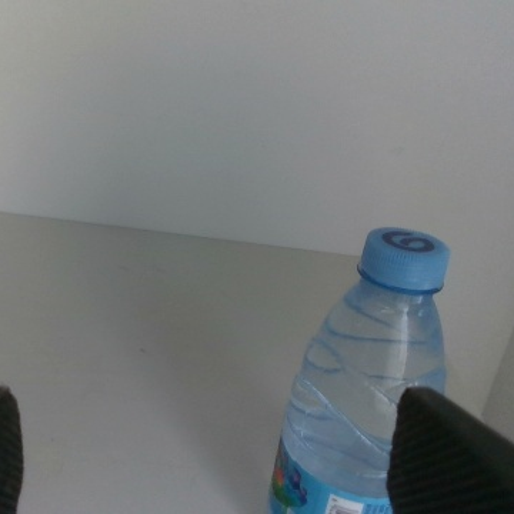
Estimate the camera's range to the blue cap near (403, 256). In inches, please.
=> 9.2 inches
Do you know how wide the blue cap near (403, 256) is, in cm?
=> 3.0 centimetres
